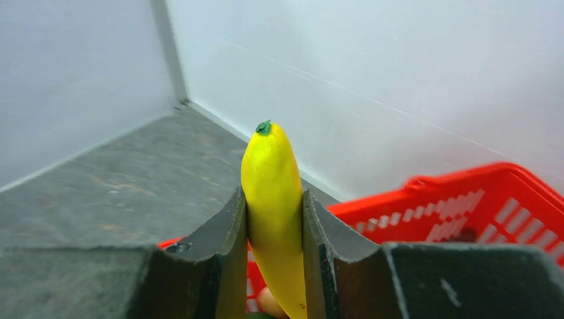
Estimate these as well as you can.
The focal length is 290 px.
1. Which one is deeper in the image, the spot at pixel 141,253 or the spot at pixel 307,21?
The spot at pixel 307,21.
2. Which sits further from the lens, the spot at pixel 65,228 or the spot at pixel 41,149?
The spot at pixel 41,149.
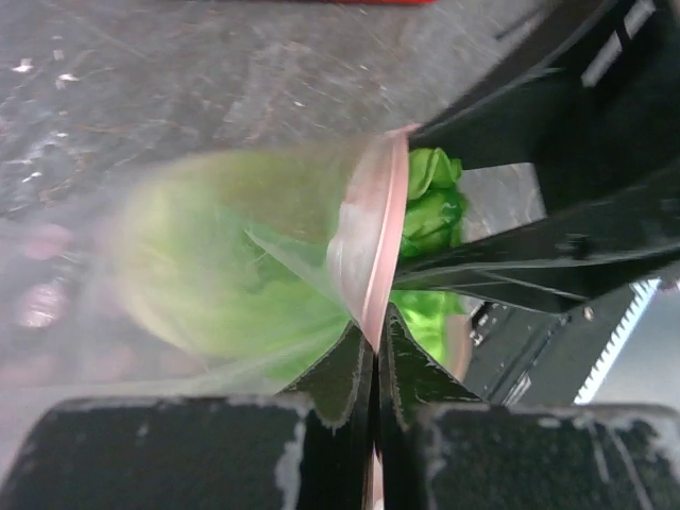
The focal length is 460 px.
3. Which one is deeper in the image, the spot at pixel 117,289 or the spot at pixel 370,409?
The spot at pixel 117,289.
4. Which sits further from the lens, the spot at pixel 592,228 or the spot at pixel 233,257?
The spot at pixel 233,257.
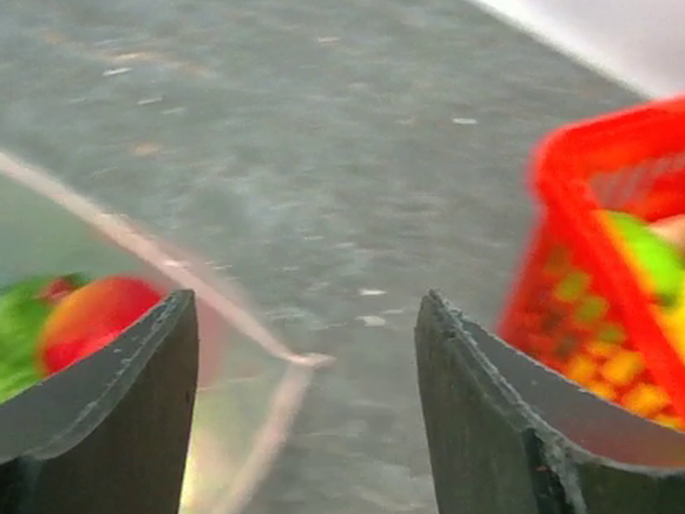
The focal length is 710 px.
5. Which one is deeper in the image, the spot at pixel 9,465 or the spot at pixel 303,50?
The spot at pixel 303,50.
6. Which sits further from the lens, the spot at pixel 616,275 or the spot at pixel 524,104?
The spot at pixel 524,104.
